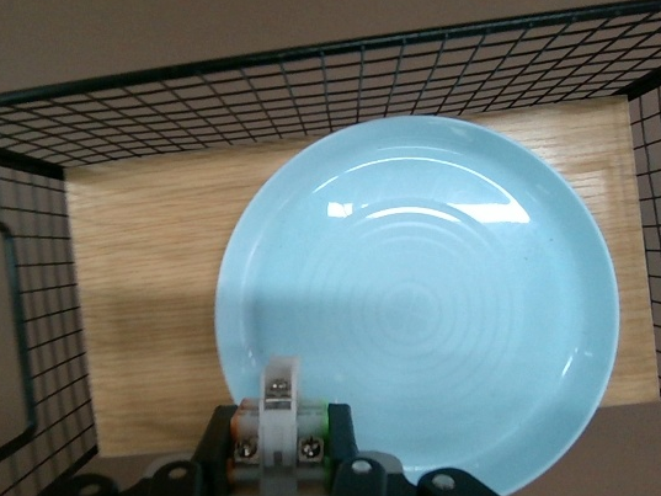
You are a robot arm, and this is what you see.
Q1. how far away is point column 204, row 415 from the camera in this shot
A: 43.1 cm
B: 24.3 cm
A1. B

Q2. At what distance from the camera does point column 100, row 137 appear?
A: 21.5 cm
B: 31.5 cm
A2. A

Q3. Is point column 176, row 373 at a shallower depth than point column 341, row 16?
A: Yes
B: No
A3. A

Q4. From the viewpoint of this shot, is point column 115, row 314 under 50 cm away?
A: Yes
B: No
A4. A

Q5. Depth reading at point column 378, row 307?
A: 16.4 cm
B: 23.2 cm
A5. B

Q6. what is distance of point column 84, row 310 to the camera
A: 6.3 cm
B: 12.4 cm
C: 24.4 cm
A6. C

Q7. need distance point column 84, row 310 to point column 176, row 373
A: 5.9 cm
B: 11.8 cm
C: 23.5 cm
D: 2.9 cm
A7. A

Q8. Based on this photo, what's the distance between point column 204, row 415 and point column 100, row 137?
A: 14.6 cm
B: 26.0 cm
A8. A

